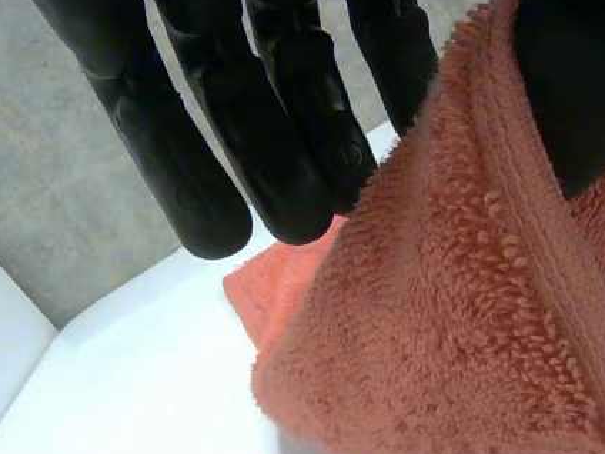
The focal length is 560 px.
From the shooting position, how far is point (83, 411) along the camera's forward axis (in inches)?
15.59

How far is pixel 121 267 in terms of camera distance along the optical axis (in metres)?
0.691

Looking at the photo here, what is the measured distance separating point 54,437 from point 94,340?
0.166 metres

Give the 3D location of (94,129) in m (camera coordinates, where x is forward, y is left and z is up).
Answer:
(0.649, 0.227, 0.108)

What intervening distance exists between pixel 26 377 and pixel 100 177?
8.96 inches

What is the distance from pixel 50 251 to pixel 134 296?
0.138 meters

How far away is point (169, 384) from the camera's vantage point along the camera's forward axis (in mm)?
350

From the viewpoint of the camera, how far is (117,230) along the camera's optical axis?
2.232 ft

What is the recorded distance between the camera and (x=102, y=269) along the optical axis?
2.260ft

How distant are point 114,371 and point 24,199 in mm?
317

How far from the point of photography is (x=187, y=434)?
0.924 ft

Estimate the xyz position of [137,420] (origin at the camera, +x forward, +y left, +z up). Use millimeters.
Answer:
(331, 95, -112)

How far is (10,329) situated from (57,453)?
281 millimetres

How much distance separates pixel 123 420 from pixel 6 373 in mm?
265

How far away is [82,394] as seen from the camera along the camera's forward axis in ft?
1.404

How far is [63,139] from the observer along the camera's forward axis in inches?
25.50

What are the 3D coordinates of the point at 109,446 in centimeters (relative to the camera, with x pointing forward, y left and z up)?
(32.3, 10.8, -12.4)

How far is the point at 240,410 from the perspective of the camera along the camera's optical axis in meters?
0.274
